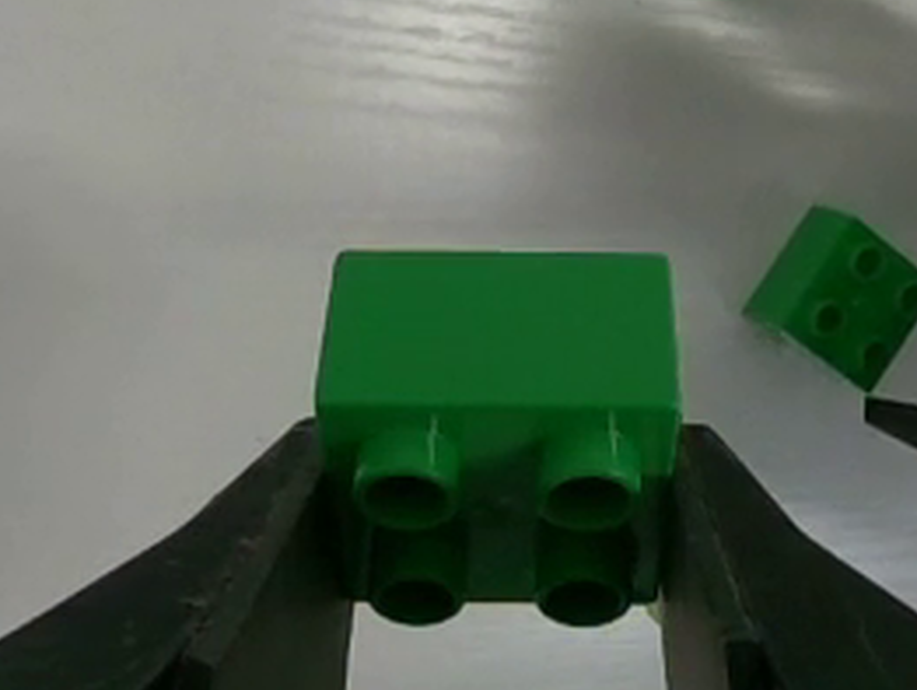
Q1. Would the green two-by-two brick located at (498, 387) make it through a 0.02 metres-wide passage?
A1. No

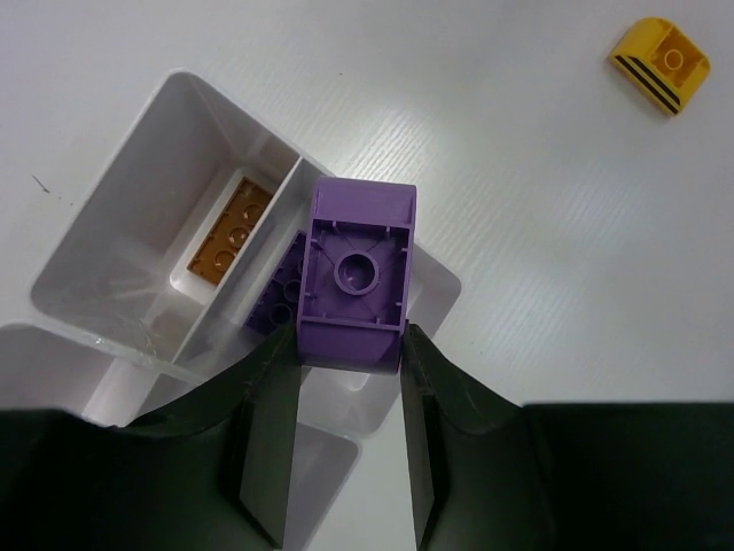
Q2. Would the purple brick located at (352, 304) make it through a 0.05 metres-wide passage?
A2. Yes

